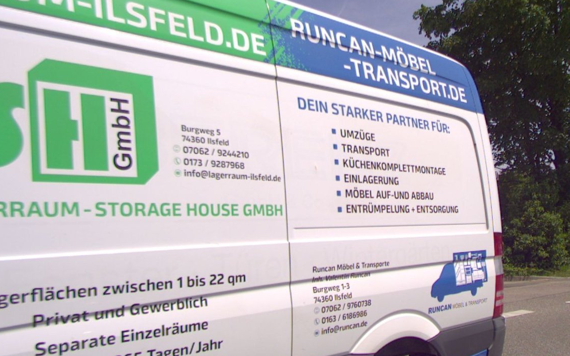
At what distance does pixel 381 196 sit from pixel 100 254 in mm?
1481

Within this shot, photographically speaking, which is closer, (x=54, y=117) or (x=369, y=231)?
(x=54, y=117)

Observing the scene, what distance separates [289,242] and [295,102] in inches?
27.0

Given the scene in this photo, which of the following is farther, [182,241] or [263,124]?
[263,124]

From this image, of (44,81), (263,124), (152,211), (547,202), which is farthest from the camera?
(547,202)

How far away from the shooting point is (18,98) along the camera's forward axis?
6.30 feet

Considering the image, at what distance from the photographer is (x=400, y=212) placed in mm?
2858

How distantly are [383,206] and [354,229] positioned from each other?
0.25 metres

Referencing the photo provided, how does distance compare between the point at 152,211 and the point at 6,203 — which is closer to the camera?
the point at 6,203

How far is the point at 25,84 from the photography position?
1929 mm

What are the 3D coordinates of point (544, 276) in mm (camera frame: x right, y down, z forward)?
(7328, 2637, 13188)

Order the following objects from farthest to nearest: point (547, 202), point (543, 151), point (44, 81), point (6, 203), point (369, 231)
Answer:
point (543, 151) → point (547, 202) → point (369, 231) → point (44, 81) → point (6, 203)

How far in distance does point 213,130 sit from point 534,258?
1400 cm

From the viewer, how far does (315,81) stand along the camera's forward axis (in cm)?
266

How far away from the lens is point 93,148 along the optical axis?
2022 millimetres

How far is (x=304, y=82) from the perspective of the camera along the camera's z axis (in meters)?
2.63

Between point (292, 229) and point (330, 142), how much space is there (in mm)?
510

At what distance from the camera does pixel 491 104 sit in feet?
11.9

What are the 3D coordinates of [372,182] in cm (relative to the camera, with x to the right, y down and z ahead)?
(49, 2, 276)

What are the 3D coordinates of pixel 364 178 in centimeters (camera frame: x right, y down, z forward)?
(45, 0, 277)

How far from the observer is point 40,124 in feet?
6.34

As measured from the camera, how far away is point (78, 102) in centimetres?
200

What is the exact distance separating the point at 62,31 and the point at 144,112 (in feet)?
1.26
